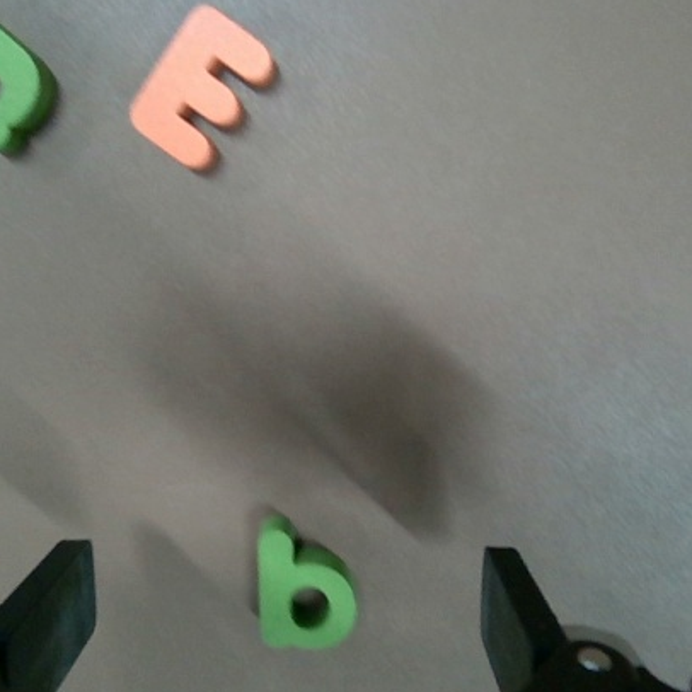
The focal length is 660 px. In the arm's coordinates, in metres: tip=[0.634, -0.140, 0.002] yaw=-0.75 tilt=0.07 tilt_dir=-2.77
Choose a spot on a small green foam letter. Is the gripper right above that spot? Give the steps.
Small green foam letter: pixel (300, 575)
Where the gripper would land: (289, 577)
Error right in the image ≈ 0.004 m
Error up in the image ≈ 0.002 m
Image right, in the arm's axes = (cos(yaw), sin(yaw)) = (cos(-0.75), sin(-0.75)) = (0.732, -0.682)
Image up, in the arm's axes = (-sin(yaw), cos(yaw)) = (0.682, 0.732)
Move = error right * image right + error up * image up = 0.004 * (0.732, -0.682) + 0.002 * (0.682, 0.732) = (0.004, -0.001) m
Goal = tip + move = (0.634, -0.140) + (0.004, -0.001) = (0.638, -0.141) m
Length of the move = sqrt(0.004^2 + (-0.001)^2) = 0.004 m
Lined up (within 0.02 m)? 0.004 < 0.02, so yes
